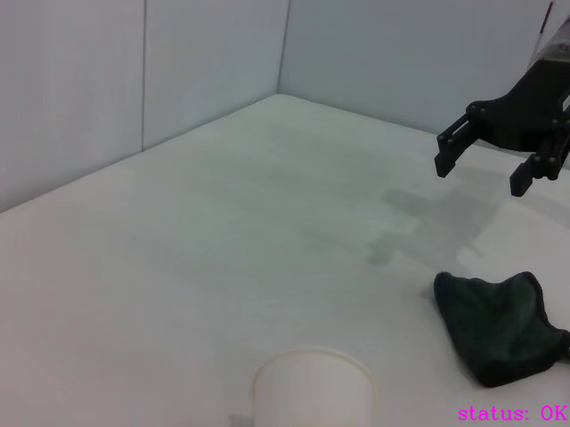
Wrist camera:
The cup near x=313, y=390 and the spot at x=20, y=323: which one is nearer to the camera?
The cup near x=313, y=390.

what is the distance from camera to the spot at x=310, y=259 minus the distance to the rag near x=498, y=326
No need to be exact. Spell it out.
Eight centimetres.

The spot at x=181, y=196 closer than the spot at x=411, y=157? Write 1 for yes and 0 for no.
1

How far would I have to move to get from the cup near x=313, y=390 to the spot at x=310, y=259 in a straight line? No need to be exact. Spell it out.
Twenty-four centimetres.

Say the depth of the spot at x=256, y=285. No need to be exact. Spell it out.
Forty-seven centimetres.

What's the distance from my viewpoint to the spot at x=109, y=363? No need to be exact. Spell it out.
Thirty-seven centimetres.

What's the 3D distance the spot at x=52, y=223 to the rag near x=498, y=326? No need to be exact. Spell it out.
Forty centimetres.

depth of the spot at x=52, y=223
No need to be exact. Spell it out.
Fifty-one centimetres.

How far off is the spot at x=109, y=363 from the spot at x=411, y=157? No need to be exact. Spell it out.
Fifty-seven centimetres.

